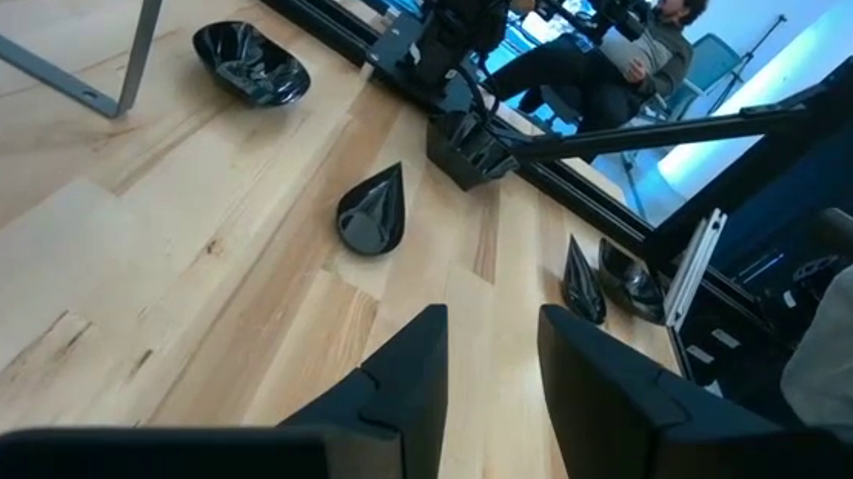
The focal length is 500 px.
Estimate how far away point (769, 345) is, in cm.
69.1
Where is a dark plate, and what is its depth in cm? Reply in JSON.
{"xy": [248, 62], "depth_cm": 38.1}
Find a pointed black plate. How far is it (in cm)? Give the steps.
Pixel: (371, 214)
Opposite edges: (337, 209), (404, 209)
Span in pixels = 404 - 337 = 67 px
Actual span ~ 4.9 cm
Depth = focal length * actual span / span in pixels = 500 * 4.9 / 67 = 36.6 cm
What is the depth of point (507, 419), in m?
0.318
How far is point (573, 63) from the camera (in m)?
2.565
